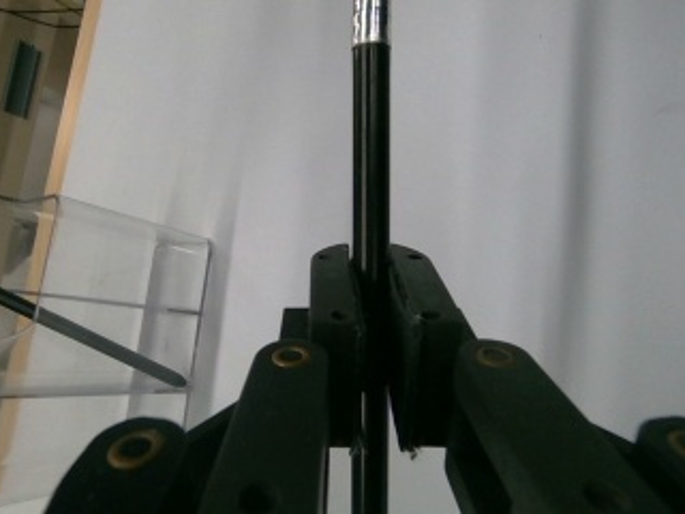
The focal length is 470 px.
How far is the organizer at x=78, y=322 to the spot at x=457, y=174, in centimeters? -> 17.2cm
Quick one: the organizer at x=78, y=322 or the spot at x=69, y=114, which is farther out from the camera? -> the spot at x=69, y=114
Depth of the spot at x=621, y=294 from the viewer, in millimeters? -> 144mm
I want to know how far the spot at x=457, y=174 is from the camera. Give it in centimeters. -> 18.3cm
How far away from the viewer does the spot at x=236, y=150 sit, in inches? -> 10.5in
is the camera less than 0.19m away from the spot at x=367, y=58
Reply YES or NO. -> YES
